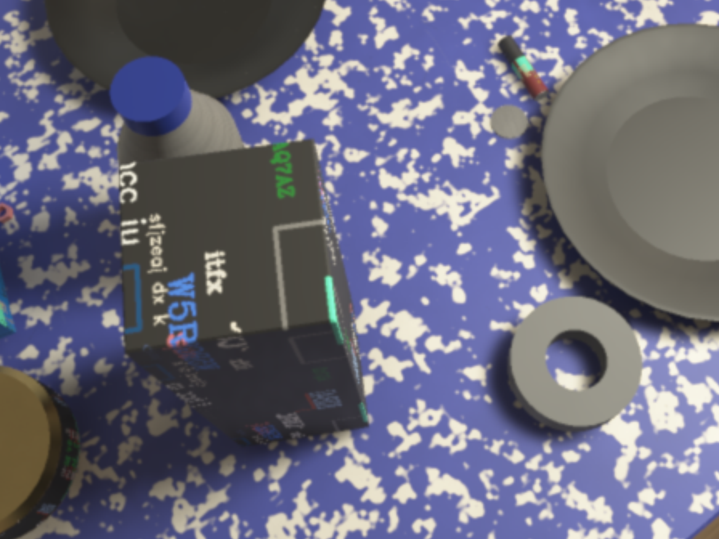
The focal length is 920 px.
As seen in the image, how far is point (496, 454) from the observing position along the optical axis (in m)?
0.477

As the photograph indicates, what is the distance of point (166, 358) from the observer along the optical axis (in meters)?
0.307

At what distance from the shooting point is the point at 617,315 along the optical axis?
47.7 centimetres

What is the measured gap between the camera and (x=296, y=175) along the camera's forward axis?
31.0 cm

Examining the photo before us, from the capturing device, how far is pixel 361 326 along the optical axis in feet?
1.652

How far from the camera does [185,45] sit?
0.564m

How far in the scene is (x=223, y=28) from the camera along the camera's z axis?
56.6 centimetres

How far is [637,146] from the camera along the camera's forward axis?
0.523 meters

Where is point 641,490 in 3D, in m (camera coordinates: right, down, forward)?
(0.143, 0.112, 0.466)

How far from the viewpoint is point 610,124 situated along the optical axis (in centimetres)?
52.7
